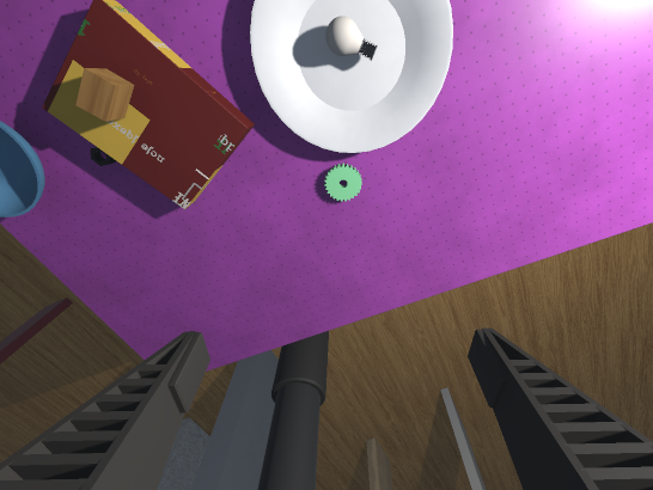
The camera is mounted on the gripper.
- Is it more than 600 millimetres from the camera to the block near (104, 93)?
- No.
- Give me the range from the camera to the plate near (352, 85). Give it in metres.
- 0.302 metres.
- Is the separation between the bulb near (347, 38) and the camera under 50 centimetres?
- Yes.
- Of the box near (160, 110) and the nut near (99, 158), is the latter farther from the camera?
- Yes.
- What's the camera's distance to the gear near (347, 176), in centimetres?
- 34.2 centimetres.
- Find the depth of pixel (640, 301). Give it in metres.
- 1.475 metres.
